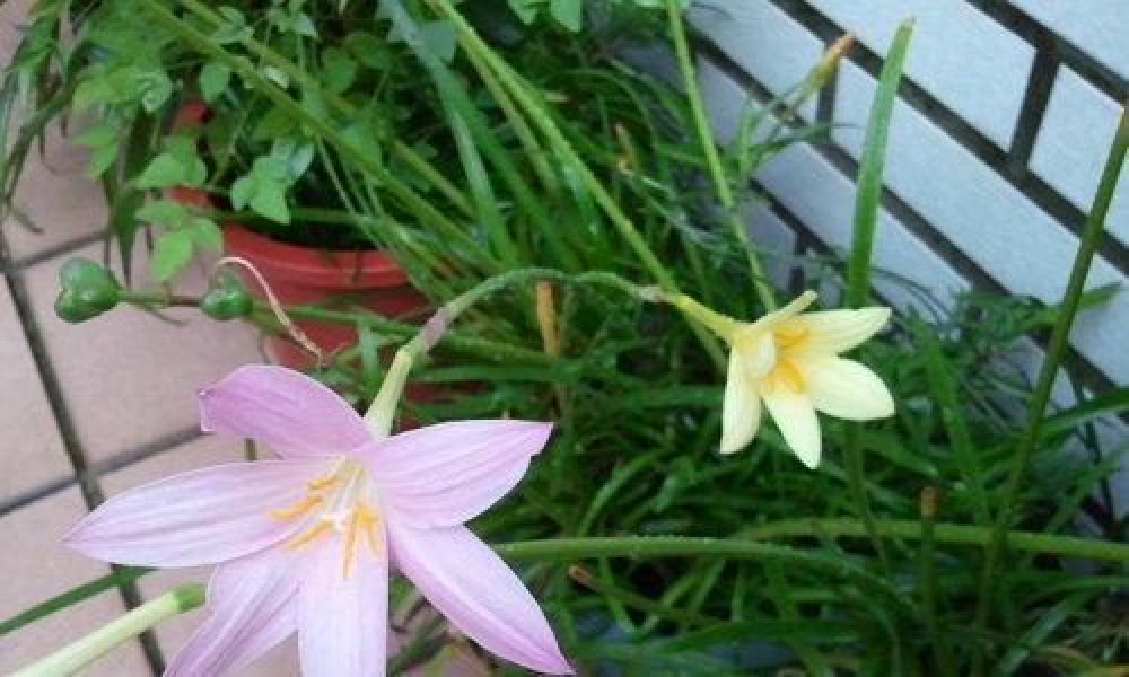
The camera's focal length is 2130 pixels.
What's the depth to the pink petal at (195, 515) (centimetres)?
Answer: ~36.0 cm.
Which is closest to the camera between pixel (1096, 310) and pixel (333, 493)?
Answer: Pixel (333, 493).
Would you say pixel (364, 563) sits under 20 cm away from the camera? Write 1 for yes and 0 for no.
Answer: 0
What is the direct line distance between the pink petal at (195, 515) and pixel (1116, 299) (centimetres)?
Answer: ~25.3 cm.
